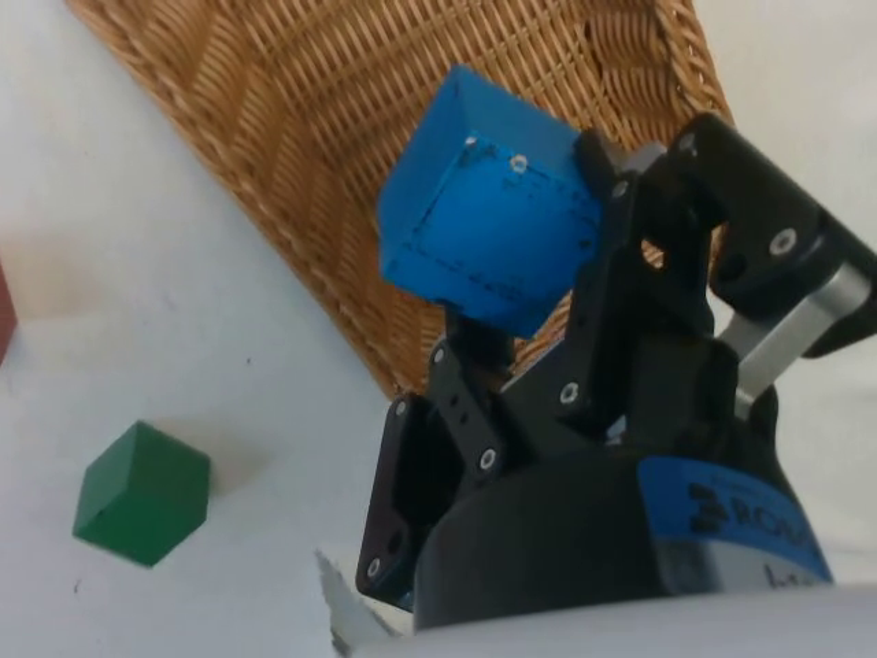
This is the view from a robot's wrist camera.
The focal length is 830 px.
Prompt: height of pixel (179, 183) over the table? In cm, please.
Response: 0.0

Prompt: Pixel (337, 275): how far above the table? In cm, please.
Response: 5.7

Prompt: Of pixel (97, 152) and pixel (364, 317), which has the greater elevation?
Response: pixel (364, 317)

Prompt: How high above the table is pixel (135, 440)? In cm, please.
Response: 1.5

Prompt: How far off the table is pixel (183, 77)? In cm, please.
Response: 5.8

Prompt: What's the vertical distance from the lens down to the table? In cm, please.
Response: 36.4

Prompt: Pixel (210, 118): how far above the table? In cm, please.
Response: 5.9

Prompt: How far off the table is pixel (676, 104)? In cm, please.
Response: 5.0

